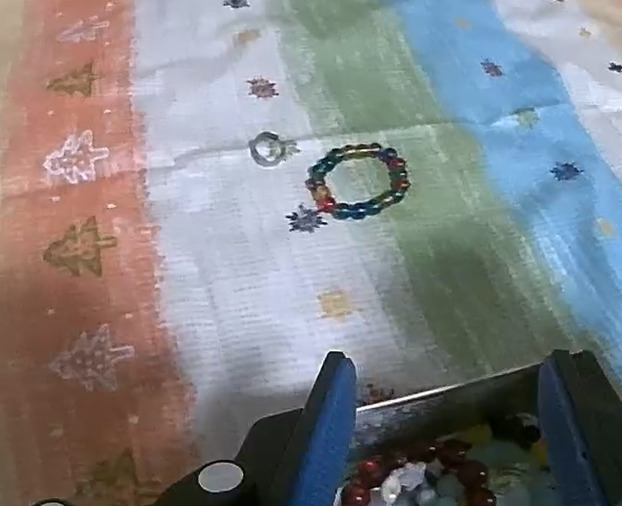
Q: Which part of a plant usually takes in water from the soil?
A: The roots
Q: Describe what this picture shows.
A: A gripper with blue-lined fingers is above a striped, patterned cloth with a ring and a colourful beaded bracelet on it, next to an open container of beads.
Q: how far away is the jewelry box at <430, 406> from pixel <495, 452>
Answer in mm.
A: roughly 64 mm
Q: Identify whichever of pixel <354, 496> and pixel <461, 3> lies farther from the camera.
A: pixel <461, 3>
Q: What's the camera's distance to the striped cloth at <209, 265>, in mm?
A: roughly 320 mm
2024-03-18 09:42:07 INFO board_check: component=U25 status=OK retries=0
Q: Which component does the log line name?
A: The log line names component U25.
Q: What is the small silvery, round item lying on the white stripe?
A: A ring
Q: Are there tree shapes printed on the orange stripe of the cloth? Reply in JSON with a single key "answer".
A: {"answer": "yes"}
